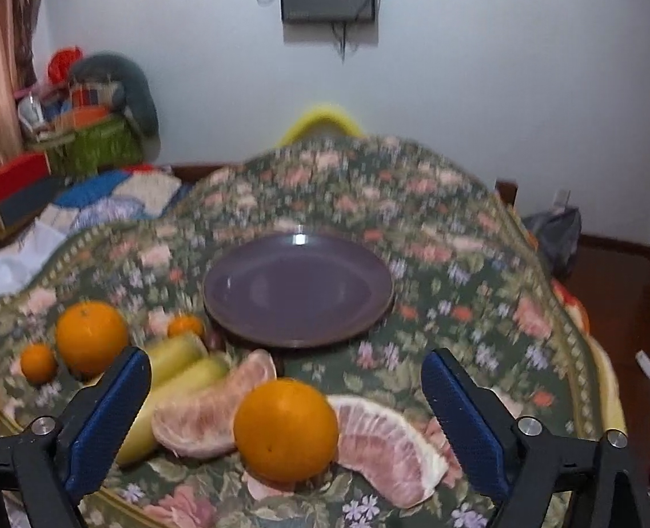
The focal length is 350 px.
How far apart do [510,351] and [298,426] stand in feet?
0.781

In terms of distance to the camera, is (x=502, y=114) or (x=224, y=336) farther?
(x=502, y=114)

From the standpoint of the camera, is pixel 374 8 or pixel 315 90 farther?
pixel 315 90

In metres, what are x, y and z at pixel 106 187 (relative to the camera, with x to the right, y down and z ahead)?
(-0.708, -0.251, 0.980)

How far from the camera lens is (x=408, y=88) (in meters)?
1.386

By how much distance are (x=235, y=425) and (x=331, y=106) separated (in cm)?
152.1

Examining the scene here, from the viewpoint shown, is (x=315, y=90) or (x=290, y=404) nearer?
(x=290, y=404)

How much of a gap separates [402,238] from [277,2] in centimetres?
136.9

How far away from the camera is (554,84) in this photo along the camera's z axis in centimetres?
122.6

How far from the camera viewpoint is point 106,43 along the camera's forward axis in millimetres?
1355

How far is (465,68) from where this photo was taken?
4.222 feet

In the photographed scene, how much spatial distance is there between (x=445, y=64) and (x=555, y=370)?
1.422 metres

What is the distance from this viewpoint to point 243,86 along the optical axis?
147.0cm

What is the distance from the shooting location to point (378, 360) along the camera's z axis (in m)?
0.285

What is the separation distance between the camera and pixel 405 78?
1.360 meters

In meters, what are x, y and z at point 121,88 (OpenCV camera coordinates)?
(-0.965, -0.862, 1.357)

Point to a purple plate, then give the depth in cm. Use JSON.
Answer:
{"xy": [297, 287], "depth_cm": 36.8}

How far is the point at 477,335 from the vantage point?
1.047ft
